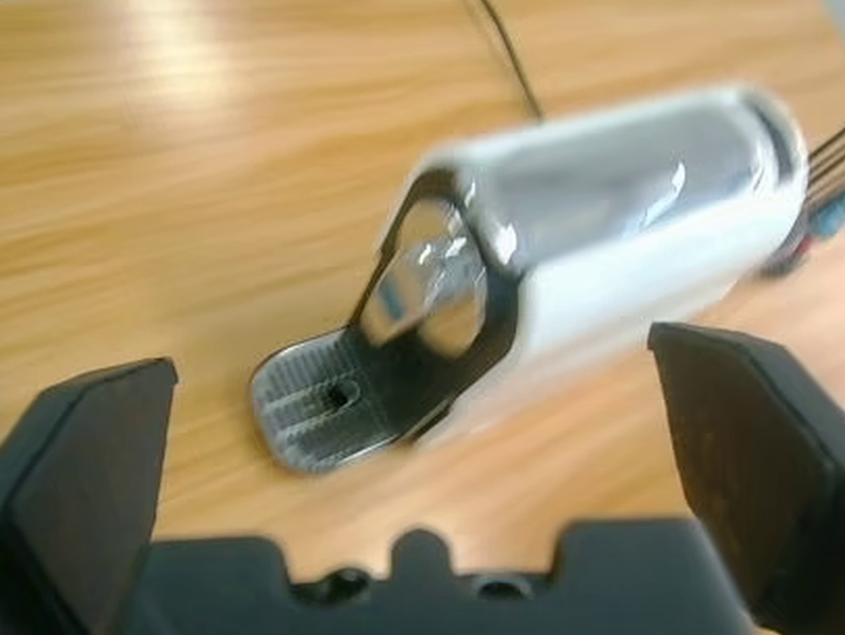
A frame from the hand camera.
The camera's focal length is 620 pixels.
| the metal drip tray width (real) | 7.6 centimetres |
